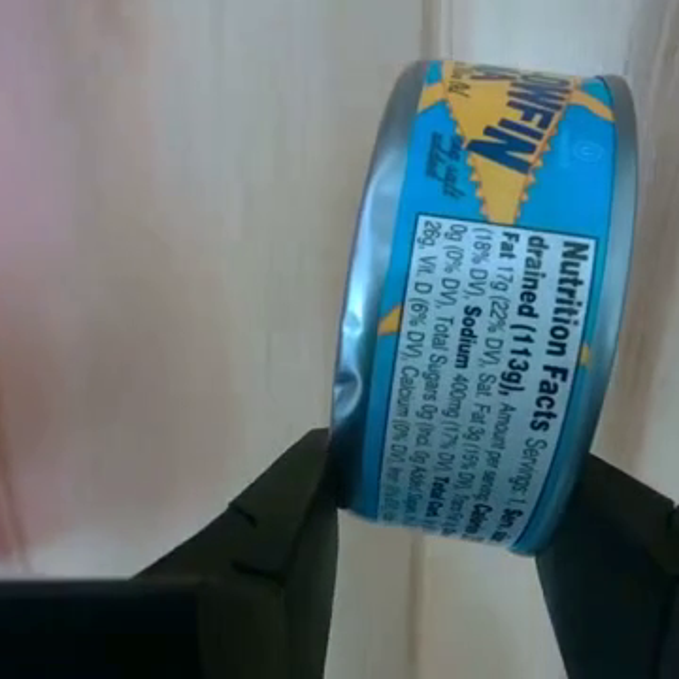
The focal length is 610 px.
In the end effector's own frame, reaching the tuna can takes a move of 0 centimetres to the right, 3 centimetres up and 2 centimetres back.
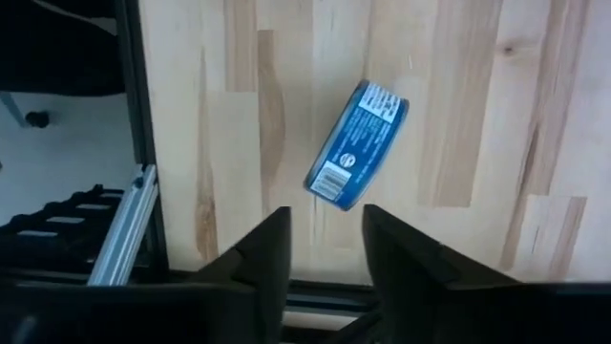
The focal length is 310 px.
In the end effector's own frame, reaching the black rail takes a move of 16 centimetres to the left, 1 centimetre up and 17 centimetres forward.
